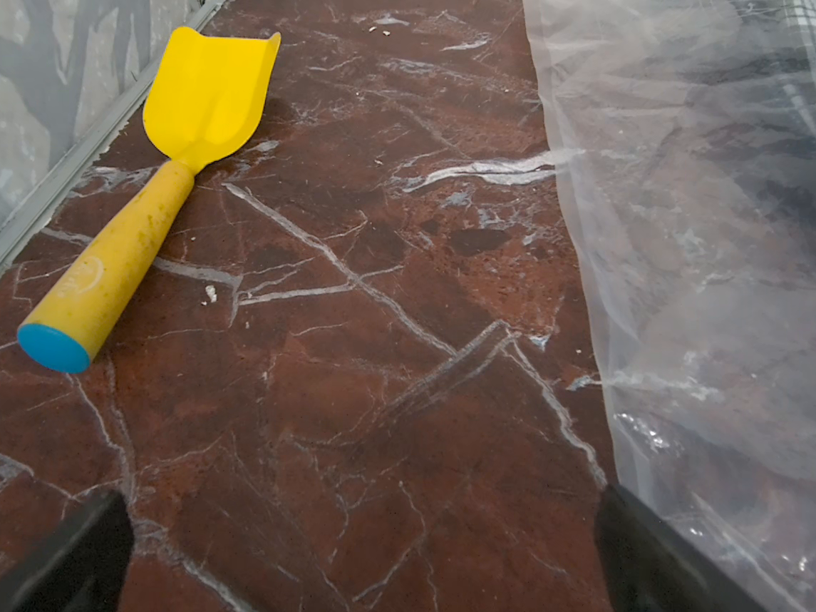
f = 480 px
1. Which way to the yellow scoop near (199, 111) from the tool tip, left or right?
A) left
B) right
A)
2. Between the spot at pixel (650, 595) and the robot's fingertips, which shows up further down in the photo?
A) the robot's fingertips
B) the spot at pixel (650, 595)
B)
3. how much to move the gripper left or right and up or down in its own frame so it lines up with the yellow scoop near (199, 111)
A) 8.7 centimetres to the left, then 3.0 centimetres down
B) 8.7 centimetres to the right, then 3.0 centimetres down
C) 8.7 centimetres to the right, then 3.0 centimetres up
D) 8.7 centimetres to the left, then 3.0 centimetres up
D)
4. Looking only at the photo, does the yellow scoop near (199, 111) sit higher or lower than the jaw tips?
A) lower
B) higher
B)
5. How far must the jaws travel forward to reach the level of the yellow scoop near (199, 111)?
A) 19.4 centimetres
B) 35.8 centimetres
A)
